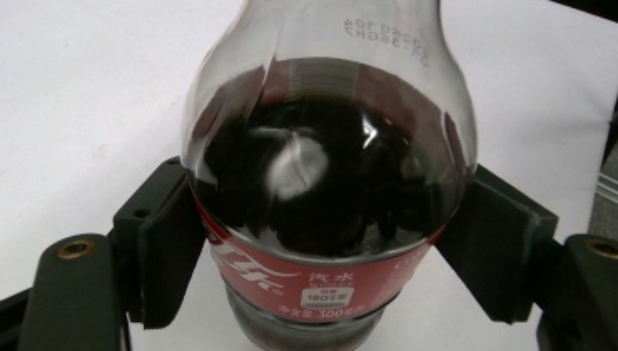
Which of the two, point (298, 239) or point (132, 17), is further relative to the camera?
point (132, 17)

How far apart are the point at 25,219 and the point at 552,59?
16.24 inches

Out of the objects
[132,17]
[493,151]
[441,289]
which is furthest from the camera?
[132,17]

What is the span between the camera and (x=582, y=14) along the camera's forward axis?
1.210 ft

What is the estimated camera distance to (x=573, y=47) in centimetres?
33.5

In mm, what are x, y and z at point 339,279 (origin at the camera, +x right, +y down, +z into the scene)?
(6, 21, 74)

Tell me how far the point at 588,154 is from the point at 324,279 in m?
0.27

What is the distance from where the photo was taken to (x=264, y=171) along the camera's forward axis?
0.07m

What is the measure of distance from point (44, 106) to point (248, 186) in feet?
0.82

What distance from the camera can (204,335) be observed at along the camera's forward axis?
0.572ft

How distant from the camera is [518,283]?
3.10 inches

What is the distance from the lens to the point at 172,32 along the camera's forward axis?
29.9 cm

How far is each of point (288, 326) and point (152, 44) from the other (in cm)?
27.2

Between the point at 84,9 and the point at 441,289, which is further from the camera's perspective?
the point at 84,9

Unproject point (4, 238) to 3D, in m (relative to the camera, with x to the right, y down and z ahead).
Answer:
(-0.168, 0.035, 0.190)

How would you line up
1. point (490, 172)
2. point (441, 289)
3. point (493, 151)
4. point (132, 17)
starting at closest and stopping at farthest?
1. point (490, 172)
2. point (441, 289)
3. point (493, 151)
4. point (132, 17)

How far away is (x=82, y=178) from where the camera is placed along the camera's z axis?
0.21 metres

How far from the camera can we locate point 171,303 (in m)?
0.08

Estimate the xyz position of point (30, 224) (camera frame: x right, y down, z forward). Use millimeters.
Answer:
(-157, 28, 195)

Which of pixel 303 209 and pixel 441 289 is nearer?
pixel 303 209

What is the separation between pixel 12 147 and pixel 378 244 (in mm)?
256

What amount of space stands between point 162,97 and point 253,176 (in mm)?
220

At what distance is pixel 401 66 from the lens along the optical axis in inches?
2.60
